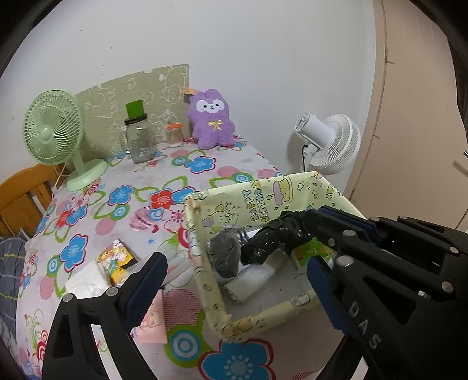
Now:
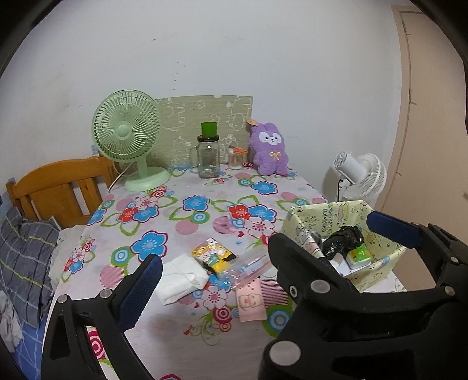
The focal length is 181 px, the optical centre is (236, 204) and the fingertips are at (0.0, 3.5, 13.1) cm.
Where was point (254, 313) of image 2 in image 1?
[152, 335]
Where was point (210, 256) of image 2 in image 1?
[110, 263]
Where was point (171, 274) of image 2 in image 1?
[78, 285]
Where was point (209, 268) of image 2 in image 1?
[109, 278]
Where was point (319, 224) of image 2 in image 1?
[243, 211]
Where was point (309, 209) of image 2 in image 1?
[217, 193]
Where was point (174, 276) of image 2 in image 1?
[79, 288]
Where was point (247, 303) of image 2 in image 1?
[145, 322]
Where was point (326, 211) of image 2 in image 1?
[249, 194]
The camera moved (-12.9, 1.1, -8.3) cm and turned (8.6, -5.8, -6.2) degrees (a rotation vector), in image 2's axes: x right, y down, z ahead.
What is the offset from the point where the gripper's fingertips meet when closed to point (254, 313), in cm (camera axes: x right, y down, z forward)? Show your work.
In image 1: (152, 335)
Lens distortion: too large to triangulate
Depth ≈ 22.6 cm
Right of the camera ≈ 2.6 cm
Down from the camera ≈ 15.8 cm
Offset = (right, down, depth) − fingertips = (2.6, 15.8, 22.6) − (0.0, 3.5, 13.1) = (2.6, 12.3, 9.5) cm
Would closing now pinch that exact spot? no
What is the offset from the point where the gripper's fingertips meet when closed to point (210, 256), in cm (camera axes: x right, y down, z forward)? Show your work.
In image 1: (110, 263)
Lens distortion: too large to triangulate
Depth ≈ 29.3 cm
Right of the camera ≈ -4.3 cm
Down from the camera ≈ 8.8 cm
Offset = (right, down, depth) − fingertips = (-4.3, 8.8, 29.3) − (0.0, 3.5, 13.1) = (-4.3, 5.3, 16.2) cm
Would closing now pinch that exact spot? no
